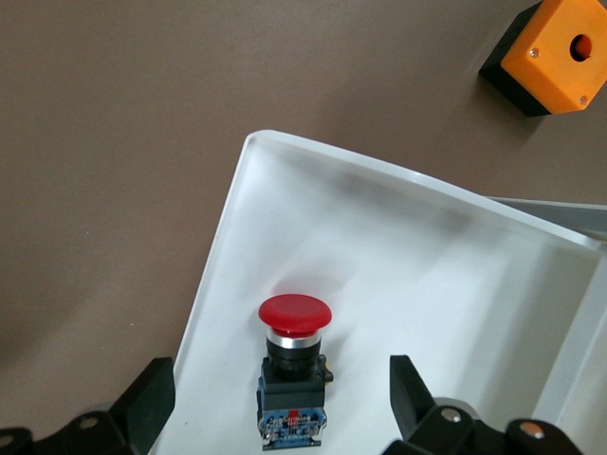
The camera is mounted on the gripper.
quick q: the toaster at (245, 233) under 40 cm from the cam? No toaster in this image.
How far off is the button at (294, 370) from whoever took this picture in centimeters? 19
